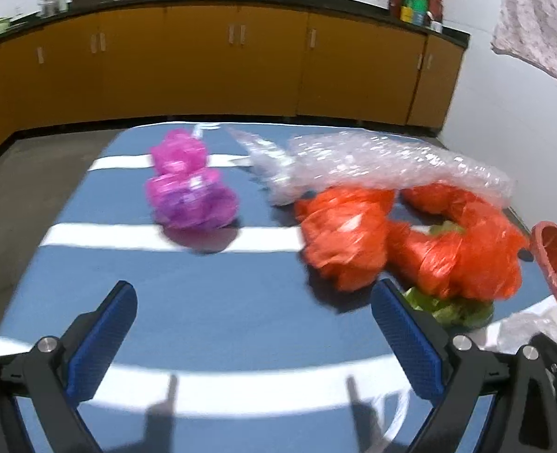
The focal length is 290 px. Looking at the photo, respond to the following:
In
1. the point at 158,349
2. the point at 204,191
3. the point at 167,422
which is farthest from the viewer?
the point at 204,191

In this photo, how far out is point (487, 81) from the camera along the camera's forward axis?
128.9 cm

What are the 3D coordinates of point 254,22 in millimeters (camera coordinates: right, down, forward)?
(-103, -1031, 1188)

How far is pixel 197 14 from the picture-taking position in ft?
3.613

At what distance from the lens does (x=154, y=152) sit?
0.232 m

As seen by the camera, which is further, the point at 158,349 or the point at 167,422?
the point at 158,349

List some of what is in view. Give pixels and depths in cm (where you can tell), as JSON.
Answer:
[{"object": "bubble wrap", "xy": [374, 166], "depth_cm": 18.9}, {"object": "orange-red plastic bags", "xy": [410, 240], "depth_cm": 20.5}, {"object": "purple bag", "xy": [189, 191], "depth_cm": 20.6}, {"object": "desk", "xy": [209, 320], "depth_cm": 18.3}, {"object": "clear plastic bag", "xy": [545, 327]}]

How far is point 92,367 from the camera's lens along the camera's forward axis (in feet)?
0.210

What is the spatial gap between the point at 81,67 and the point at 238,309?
167.0 centimetres

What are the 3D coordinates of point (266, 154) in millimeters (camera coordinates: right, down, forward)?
(-12, -74, 291)

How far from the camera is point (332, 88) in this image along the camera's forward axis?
151.4cm

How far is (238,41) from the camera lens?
1.245m

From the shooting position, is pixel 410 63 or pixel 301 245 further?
pixel 410 63

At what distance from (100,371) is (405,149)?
208 millimetres

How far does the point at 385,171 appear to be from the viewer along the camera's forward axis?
0.187 meters

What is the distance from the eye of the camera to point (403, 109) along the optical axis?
5.487ft

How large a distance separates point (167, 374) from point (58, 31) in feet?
5.788
